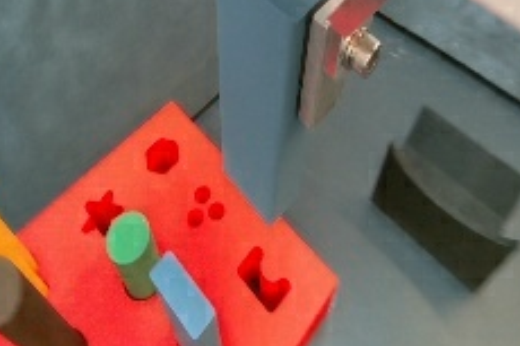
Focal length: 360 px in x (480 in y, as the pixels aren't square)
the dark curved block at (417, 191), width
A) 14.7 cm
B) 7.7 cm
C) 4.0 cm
A
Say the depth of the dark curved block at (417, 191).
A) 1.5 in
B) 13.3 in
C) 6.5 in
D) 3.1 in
B
